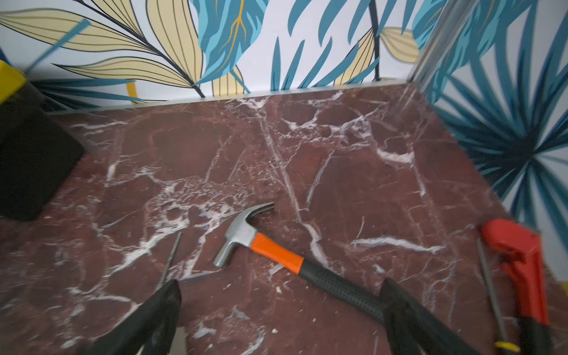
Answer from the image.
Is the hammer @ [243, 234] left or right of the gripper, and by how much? My estimate is 5.1 cm left.
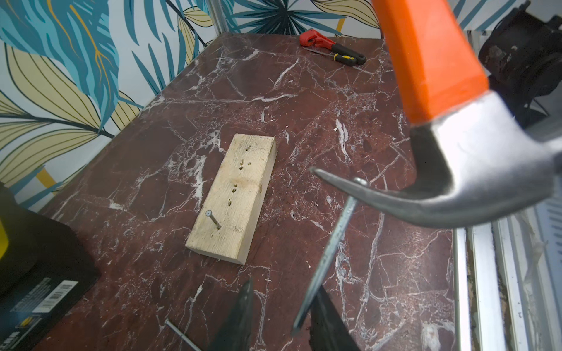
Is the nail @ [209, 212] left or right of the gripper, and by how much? My estimate is 8.8 cm left.
